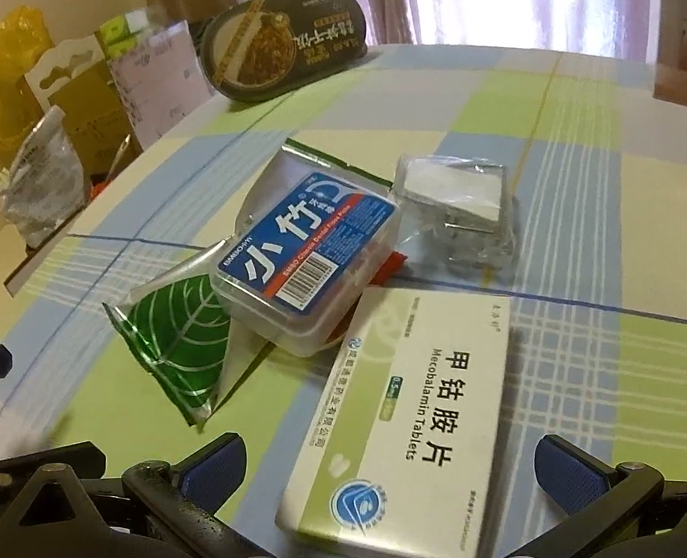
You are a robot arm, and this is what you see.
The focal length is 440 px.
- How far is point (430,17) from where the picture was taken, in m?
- 1.208 m.
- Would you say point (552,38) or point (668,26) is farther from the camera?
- Point (552,38).
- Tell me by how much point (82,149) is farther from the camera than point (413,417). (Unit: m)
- 0.876 m.
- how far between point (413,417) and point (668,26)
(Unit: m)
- 0.443 m.
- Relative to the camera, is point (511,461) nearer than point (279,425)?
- Yes.
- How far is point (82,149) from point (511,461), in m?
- 1.245 m.
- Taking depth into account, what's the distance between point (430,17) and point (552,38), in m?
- 0.373 m.
